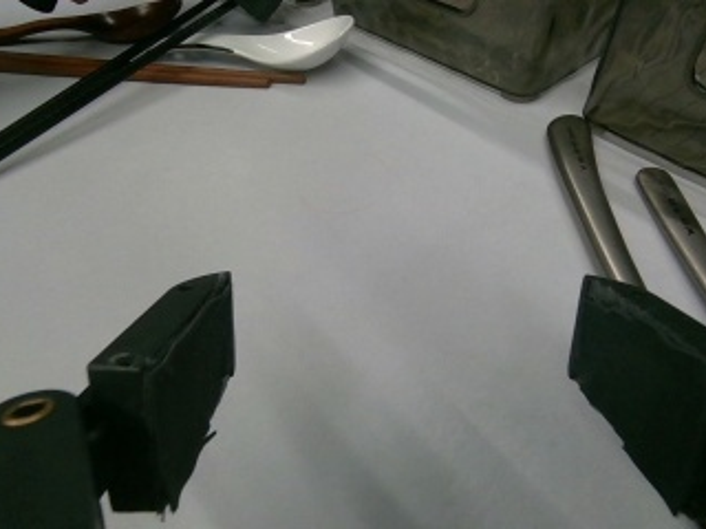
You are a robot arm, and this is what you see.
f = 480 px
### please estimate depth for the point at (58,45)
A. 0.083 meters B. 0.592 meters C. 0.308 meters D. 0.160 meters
C. 0.308 meters

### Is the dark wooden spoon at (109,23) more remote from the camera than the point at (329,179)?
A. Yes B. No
A. Yes

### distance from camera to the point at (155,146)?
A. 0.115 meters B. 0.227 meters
B. 0.227 meters

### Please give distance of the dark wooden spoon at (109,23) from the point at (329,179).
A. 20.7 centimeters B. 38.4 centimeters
A. 20.7 centimeters

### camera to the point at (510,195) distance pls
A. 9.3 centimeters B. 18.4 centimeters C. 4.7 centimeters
B. 18.4 centimeters

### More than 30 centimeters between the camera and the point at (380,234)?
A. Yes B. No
B. No

